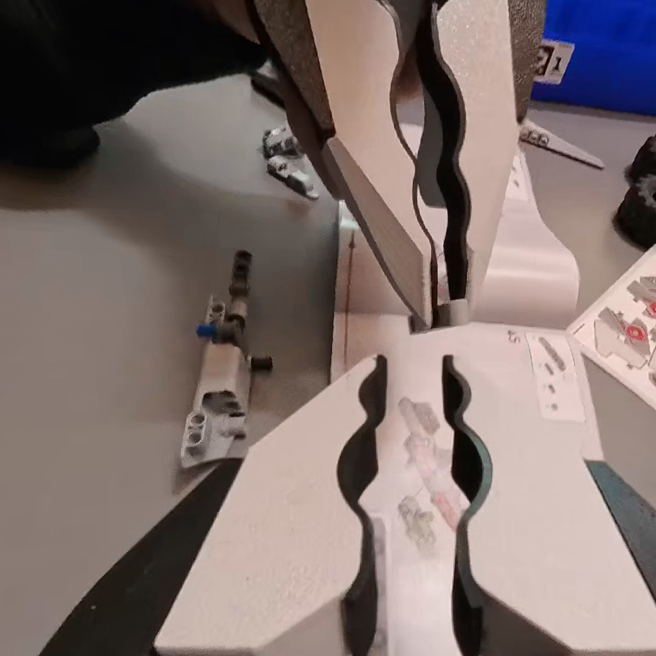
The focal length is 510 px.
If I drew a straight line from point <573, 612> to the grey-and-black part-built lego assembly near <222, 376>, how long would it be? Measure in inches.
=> Approximately 6.7 inches.
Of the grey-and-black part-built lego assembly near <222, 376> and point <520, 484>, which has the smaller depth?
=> Point <520, 484>.
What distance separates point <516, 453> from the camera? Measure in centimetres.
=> Approximately 8.8 centimetres.
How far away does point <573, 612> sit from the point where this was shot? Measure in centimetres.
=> Approximately 5.7 centimetres.
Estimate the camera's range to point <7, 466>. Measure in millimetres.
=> Approximately 207 millimetres.
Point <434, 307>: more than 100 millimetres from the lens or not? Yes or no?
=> Yes.
